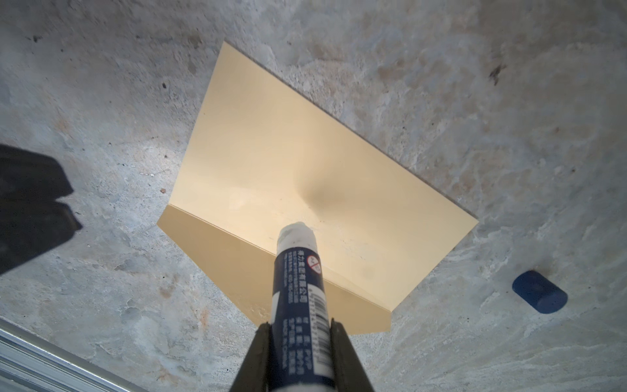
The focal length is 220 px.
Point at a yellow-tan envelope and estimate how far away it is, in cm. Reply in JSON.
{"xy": [288, 153], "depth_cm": 15.4}
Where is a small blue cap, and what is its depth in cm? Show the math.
Position in the image: (539, 292)
Edge pixels: (530, 305), (549, 280)
Apparent size = sqrt((549 - 530)^2 + (305 - 280)^2) = 31 px
Actual size: about 2.6 cm
Distance from the camera = focal length * actual size / apparent size = 220 * 2.6 / 31 = 18.5 cm
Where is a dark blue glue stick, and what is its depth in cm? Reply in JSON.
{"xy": [298, 288], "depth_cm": 9.3}
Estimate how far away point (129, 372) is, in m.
0.24
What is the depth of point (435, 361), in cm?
25.6
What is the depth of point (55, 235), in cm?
6.8
